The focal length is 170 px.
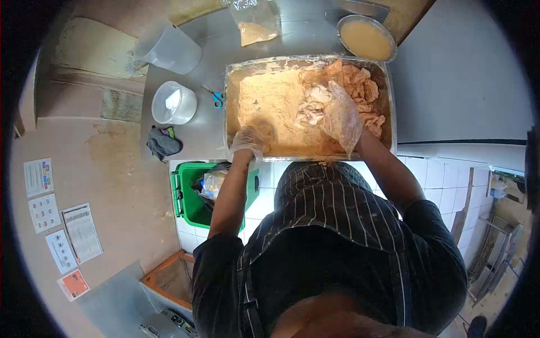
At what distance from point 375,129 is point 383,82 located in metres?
0.17

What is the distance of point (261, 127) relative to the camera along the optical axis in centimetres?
55.1

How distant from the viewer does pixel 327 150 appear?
1.773 feet

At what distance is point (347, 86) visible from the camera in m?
0.48

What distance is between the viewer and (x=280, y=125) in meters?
0.57

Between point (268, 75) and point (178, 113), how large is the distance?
0.36m

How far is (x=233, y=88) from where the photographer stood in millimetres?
530

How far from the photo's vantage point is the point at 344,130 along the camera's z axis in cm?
36.2

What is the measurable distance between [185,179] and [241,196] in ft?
2.49

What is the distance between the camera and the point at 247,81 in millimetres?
567

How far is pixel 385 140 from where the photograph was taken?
0.46 metres

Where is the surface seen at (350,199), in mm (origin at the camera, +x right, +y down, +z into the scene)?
(132, 50, 283)

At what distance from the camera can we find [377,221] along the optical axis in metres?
0.21

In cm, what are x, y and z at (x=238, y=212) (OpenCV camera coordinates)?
(-9.2, 10.4, 41.0)

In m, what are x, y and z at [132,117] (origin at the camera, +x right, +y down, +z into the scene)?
(-1.235, -0.460, 1.055)
